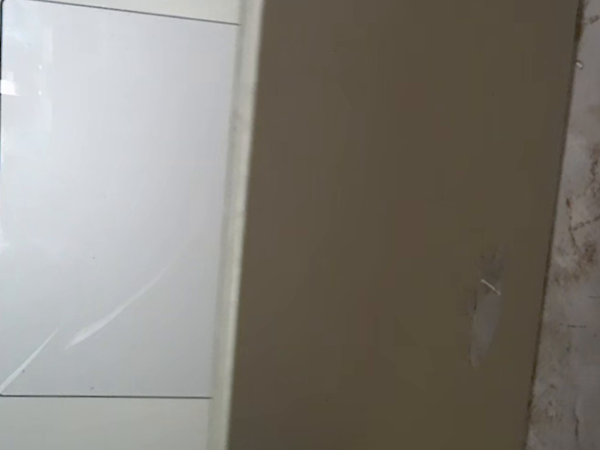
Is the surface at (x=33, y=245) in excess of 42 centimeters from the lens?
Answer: No
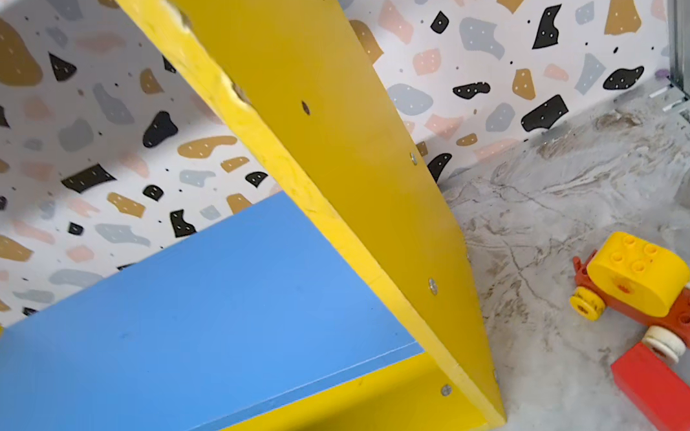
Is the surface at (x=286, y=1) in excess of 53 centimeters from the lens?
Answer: No
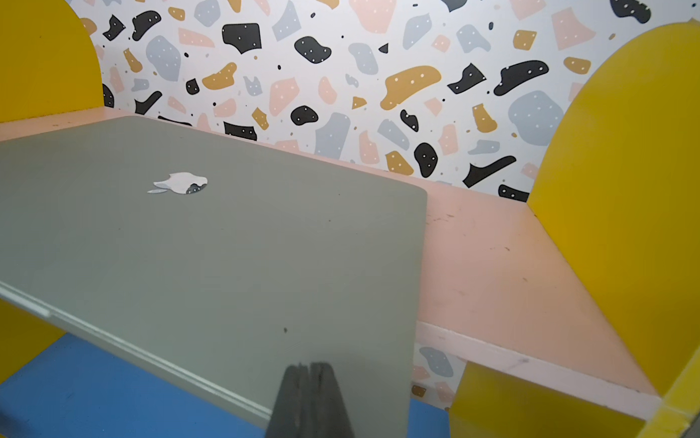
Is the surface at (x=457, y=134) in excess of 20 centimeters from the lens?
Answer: Yes
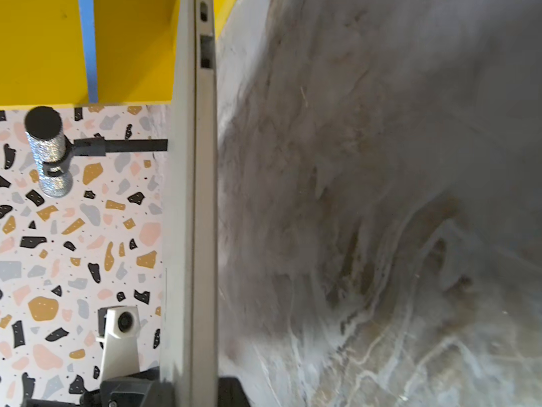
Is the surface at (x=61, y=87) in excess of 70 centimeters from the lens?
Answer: No
